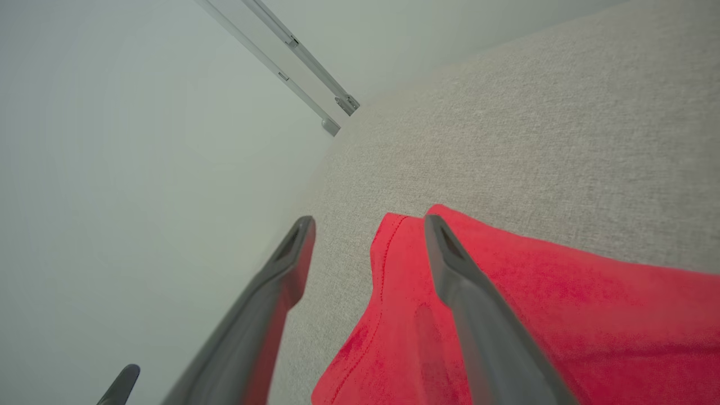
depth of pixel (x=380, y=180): 357 millimetres.
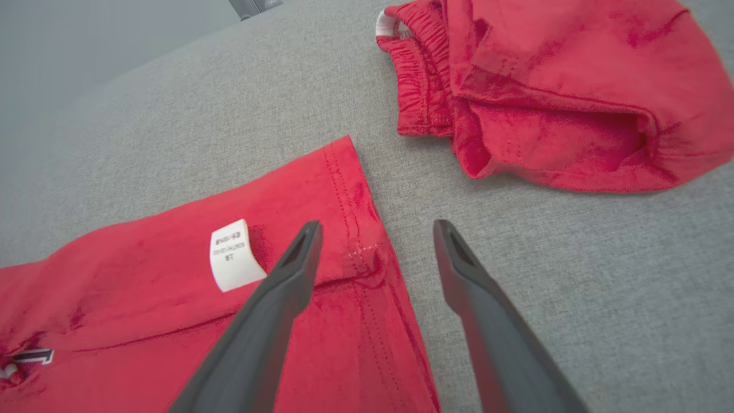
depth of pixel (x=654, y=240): 130 millimetres.
